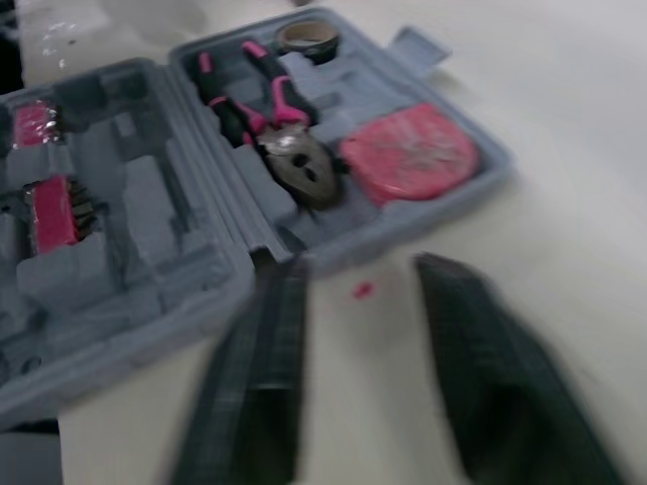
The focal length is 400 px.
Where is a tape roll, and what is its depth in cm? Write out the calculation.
Location: (313, 39)
Edge pixels: (277, 42), (339, 42)
Size in the image = 339 - 277 = 62 px
Real size ≈ 4.0 cm
Distance = focal length * real size / size in the image = 400 * 4.0 / 62 = 25.8 cm
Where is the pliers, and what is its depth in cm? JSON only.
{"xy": [299, 164], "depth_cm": 19.0}
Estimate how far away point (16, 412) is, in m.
0.12
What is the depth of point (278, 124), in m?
0.21
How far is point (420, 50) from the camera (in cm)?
23.0
